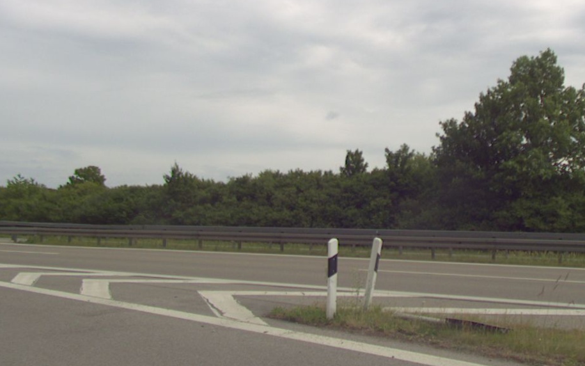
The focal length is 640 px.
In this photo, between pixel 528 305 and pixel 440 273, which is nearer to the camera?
pixel 528 305

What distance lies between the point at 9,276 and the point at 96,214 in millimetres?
42617

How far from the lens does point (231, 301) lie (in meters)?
10.3

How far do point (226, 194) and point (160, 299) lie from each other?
1635 inches

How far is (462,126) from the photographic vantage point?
129 feet

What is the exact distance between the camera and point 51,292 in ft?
39.4

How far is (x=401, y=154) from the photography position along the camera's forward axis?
45610 millimetres

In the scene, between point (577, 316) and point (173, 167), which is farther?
point (173, 167)

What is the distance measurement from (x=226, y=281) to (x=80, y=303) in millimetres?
3574

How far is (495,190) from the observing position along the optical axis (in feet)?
125

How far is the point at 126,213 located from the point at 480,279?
44.9 meters

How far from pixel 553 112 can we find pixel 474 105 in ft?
15.7

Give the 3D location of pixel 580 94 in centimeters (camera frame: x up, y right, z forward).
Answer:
(555, 1858, 3987)

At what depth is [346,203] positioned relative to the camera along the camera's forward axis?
45.3m

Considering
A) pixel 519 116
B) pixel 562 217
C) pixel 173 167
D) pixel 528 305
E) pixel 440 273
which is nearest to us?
pixel 528 305

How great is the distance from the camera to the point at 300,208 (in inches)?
1817

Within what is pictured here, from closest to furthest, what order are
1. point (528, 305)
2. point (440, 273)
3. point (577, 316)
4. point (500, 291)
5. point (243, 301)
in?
point (577, 316) → point (528, 305) → point (243, 301) → point (500, 291) → point (440, 273)

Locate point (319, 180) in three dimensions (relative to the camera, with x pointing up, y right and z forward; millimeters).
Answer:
(170, 2156, 49193)

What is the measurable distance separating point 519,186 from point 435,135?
7.13m

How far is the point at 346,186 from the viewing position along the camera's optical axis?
46.5m

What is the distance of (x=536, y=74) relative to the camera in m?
39.0

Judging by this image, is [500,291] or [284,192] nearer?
[500,291]

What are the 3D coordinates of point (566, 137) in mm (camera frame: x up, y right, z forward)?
(2646, 16230, 36660)
